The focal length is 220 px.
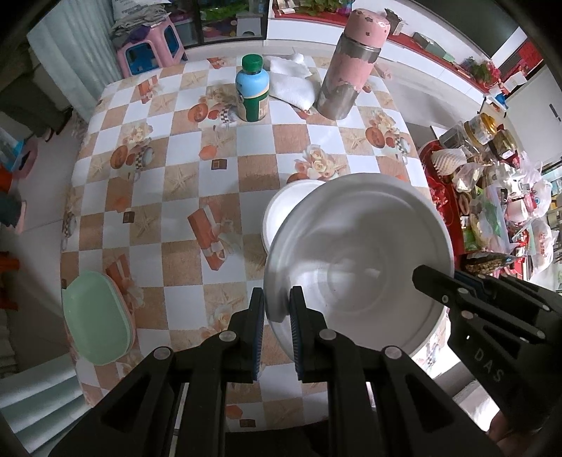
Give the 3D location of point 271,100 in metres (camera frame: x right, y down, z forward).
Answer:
(-0.009, -0.272, 0.359)

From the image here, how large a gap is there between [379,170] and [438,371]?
1.415 ft

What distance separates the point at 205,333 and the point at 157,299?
0.09 m

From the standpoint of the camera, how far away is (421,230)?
0.403 ft

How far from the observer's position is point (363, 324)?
14.4 cm

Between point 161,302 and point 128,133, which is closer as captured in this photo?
point 161,302

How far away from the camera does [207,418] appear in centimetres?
4.0

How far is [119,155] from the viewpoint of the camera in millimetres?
311

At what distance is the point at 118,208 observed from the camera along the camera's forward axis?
0.973 ft

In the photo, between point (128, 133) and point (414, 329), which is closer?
point (414, 329)

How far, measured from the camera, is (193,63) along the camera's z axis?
0.36m

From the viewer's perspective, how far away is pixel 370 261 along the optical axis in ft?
0.49

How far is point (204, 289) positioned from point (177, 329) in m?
0.08

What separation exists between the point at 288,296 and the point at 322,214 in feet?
0.17

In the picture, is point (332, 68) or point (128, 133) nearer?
point (332, 68)

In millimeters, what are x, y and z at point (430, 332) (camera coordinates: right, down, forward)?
(110, 66, 115)

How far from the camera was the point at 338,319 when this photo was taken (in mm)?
146
